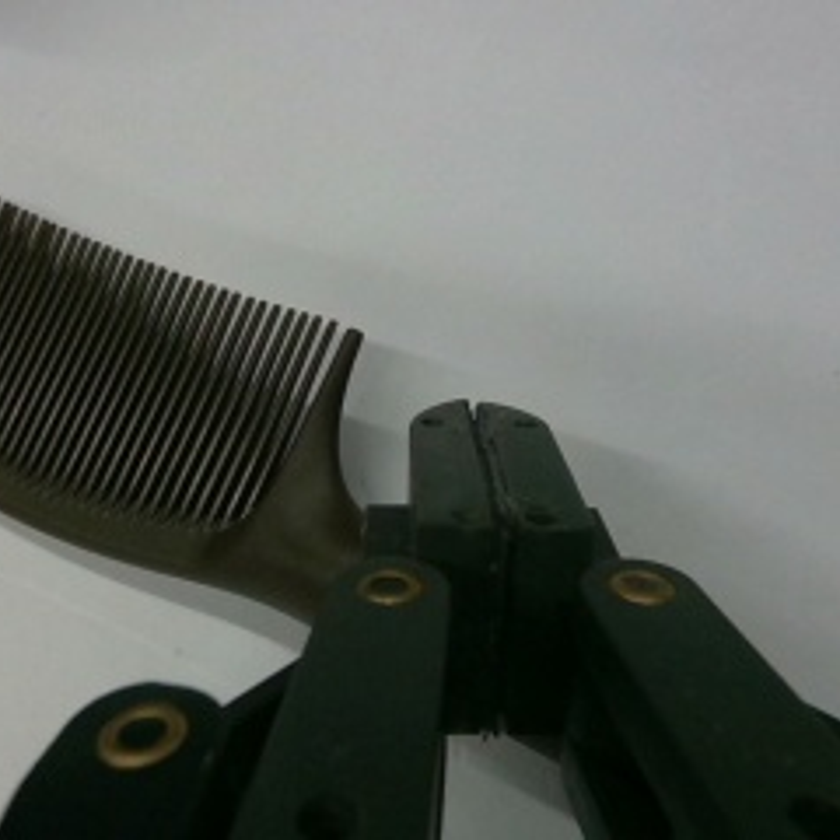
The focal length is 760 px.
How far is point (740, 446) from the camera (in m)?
0.127
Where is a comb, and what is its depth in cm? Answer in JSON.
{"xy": [103, 390], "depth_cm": 13.1}
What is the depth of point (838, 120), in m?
0.151
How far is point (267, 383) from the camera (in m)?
0.120
